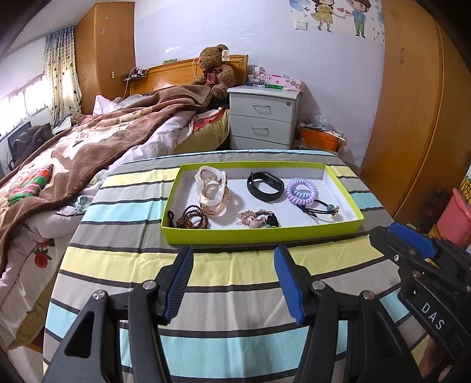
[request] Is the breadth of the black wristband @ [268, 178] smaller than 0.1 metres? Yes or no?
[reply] yes
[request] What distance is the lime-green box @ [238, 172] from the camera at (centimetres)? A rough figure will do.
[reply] approx. 32 centimetres
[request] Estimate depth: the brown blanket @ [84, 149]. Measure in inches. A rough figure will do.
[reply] approx. 22 inches
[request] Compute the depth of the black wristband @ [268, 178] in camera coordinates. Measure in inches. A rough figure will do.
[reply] approx. 12 inches
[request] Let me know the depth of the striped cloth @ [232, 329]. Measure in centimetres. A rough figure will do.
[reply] approx. 15 centimetres
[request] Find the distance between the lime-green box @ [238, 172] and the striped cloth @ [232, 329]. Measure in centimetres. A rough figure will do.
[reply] approx. 25 centimetres
